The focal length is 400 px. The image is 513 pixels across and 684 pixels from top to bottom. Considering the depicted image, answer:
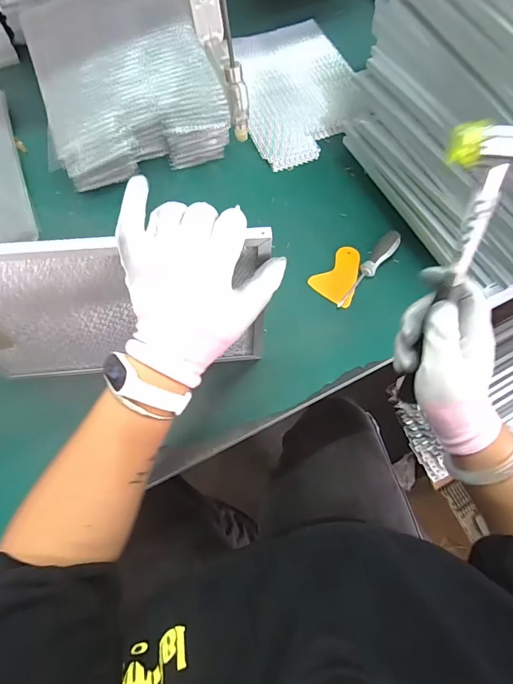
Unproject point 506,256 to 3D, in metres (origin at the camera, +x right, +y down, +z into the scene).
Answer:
(0.297, -0.102, 0.479)

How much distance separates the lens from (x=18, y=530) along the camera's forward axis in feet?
1.048

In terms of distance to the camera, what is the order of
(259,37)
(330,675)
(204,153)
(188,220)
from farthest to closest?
1. (259,37)
2. (204,153)
3. (188,220)
4. (330,675)

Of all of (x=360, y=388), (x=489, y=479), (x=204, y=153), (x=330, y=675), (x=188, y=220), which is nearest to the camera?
(x=330, y=675)

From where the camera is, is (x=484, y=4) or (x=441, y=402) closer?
(x=441, y=402)

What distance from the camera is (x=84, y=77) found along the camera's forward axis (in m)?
0.620

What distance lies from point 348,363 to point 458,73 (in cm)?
34.7

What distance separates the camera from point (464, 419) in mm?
328

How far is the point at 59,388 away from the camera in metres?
0.641

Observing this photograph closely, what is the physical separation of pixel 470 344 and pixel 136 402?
27.4 cm

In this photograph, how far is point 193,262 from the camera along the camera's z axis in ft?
1.038

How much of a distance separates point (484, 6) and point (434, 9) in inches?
2.29

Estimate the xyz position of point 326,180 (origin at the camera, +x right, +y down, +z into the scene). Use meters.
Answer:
(0.119, -0.272, 0.684)

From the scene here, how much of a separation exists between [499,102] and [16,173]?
0.655 m

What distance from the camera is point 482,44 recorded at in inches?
15.53

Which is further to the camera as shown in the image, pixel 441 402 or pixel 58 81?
pixel 58 81

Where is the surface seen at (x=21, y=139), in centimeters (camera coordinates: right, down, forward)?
(-40.3, -34.6, 69.7)

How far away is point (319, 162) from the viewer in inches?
27.50

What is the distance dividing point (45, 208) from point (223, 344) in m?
0.471

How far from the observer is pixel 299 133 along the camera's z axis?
717mm

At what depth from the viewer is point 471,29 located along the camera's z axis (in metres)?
0.397

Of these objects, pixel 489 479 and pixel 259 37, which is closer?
pixel 489 479

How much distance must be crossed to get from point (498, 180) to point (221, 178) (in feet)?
1.677
